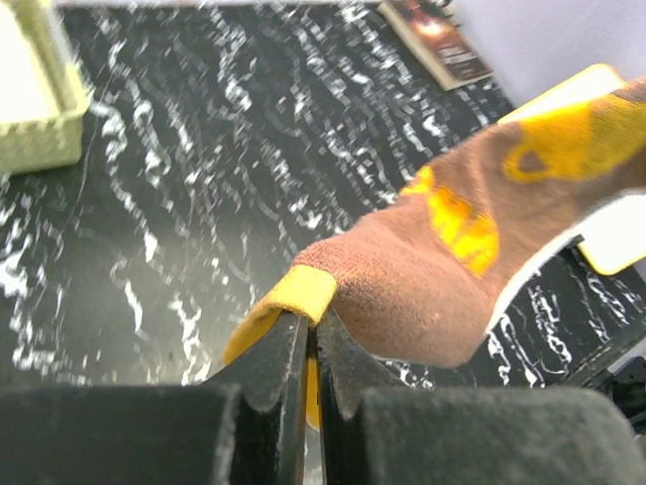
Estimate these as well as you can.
Q1. Give me the range from the camera to the surface at [560, 195]. Measure in cm.
A1. Approx. 29.9 centimeters.

Q2. How do the surface at [8, 34] and the surface at [347, 86] compare, which is closer to the camera?
A2. The surface at [8, 34].

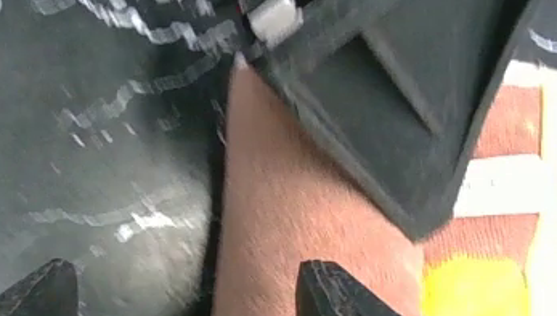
Q3. Give me the range from the camera to the surface at [440, 50]. Measure in cm.
A3. Approx. 16.4 centimeters.

